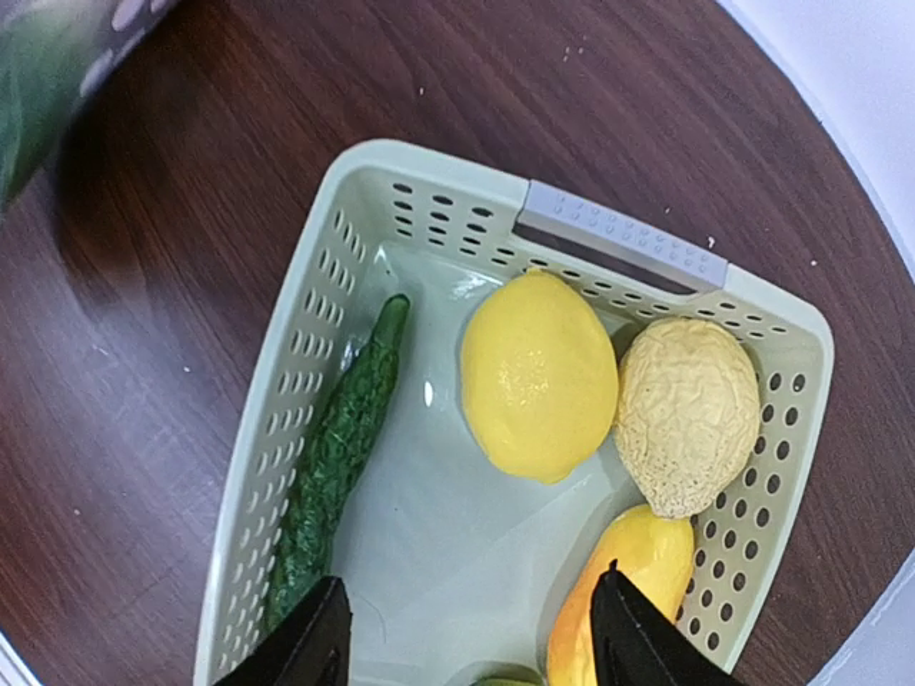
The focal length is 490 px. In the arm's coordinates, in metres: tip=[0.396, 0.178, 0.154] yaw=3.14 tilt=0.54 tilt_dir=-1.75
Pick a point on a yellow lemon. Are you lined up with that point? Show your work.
Yellow lemon: pixel (538, 360)
Going straight down, the gripper lands at: (442, 486)
Offset right in the image ≈ 0.034 m
Offset up in the image ≈ 0.055 m
Image right, in the arm's axes = (cos(yaw), sin(yaw)) = (cos(3.14), sin(3.14)) = (-1.000, 0.002)
Image up, in the arm's axes = (-sin(yaw), cos(yaw)) = (-0.002, -1.000)
Move = offset right × image right + offset up × image up = 0.034 × (-1.000, 0.002) + 0.055 × (-0.002, -1.000) = (-0.034, -0.055) m
Target = tip + move = (0.396, 0.178) + (-0.034, -0.055) = (0.362, 0.123) m
Length of the move = √((-0.034)² + (-0.055)²) = 0.065 m
Lined up (within 0.02 m)? 0.065 ≥ 0.02, so no
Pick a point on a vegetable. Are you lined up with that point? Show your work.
Vegetable: pixel (348, 429)
Going straight down, the gripper lands at: (442, 486)
Offset right in the image ≈ -0.041 m
Offset up in the image ≈ 0.030 m
Image right, in the arm's axes = (cos(yaw), sin(yaw)) = (cos(3.14), sin(3.14)) = (-1.000, 0.002)
Image up, in the arm's axes = (-sin(yaw), cos(yaw)) = (-0.002, -1.000)
Move = offset right × image right + offset up × image up = -0.041 × (-1.000, 0.002) + 0.030 × (-0.002, -1.000) = (0.041, -0.030) m
Target = tip + move = (0.396, 0.178) + (0.041, -0.030) = (0.437, 0.148) m
Length of the move = √(0.041² + (-0.030)²) = 0.051 m
Lined up (within 0.02 m)? 0.051 ≥ 0.02, so no
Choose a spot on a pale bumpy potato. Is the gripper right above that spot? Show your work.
Pale bumpy potato: pixel (688, 420)
Going straight down, the gripper lands at: (442, 486)
Offset right in the image ≈ 0.091 m
Offset up in the image ≈ 0.030 m
Image right, in the arm's axes = (cos(yaw), sin(yaw)) = (cos(3.14), sin(3.14)) = (-1.000, 0.002)
Image up, in the arm's axes = (-sin(yaw), cos(yaw)) = (-0.002, -1.000)
Move = offset right × image right + offset up × image up = 0.091 × (-1.000, 0.002) + 0.030 × (-0.002, -1.000) = (-0.091, -0.030) m
Target = tip + move = (0.396, 0.178) + (-0.091, -0.030) = (0.305, 0.148) m
Length of the move = √((-0.091)² + (-0.030)²) = 0.096 m
Lined up (within 0.02 m)? 0.096 ≥ 0.02, so no
